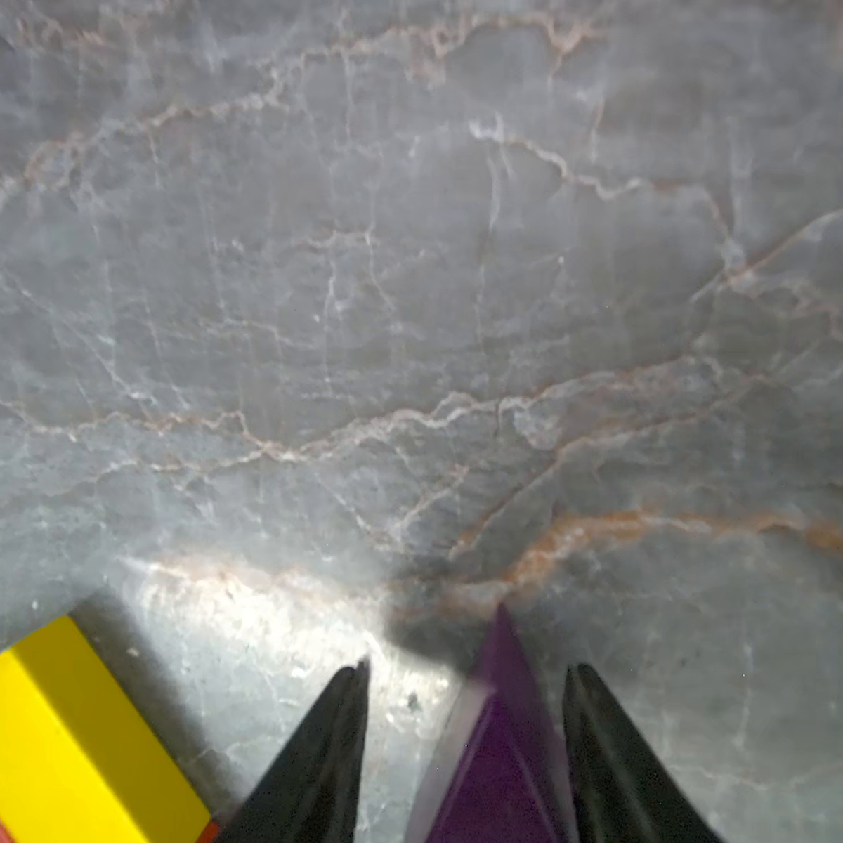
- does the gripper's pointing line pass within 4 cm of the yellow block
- No.
